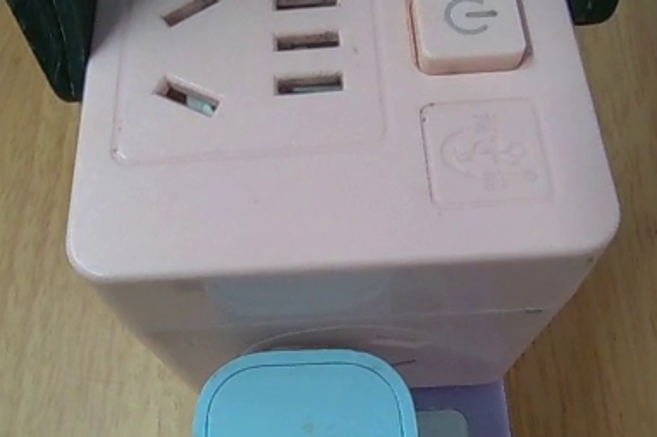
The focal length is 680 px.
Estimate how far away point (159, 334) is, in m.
0.088
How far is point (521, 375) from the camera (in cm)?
15.7
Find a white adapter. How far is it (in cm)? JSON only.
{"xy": [339, 143], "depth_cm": 7.6}
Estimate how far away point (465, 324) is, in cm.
8.8
